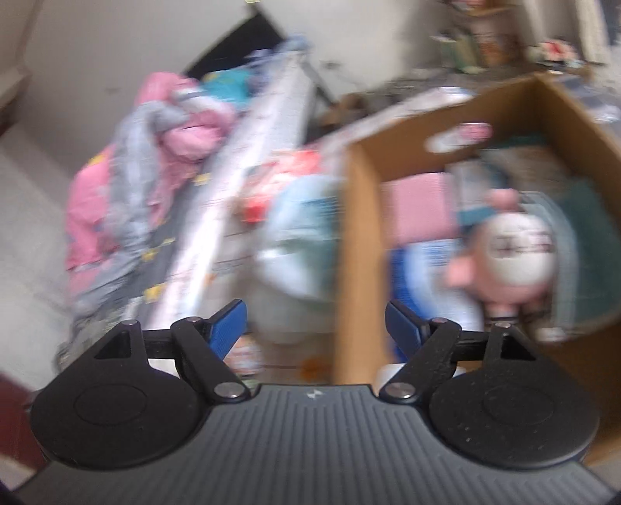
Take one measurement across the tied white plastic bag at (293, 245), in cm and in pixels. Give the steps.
Real size ≈ 22.2 cm
Opposite edges: (288, 343), (298, 178)
Apparent size = √((298 − 288)² + (343 − 178)²) = 165 px
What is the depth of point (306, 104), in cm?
144.1
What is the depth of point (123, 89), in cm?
186.7
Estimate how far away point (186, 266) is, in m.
0.565
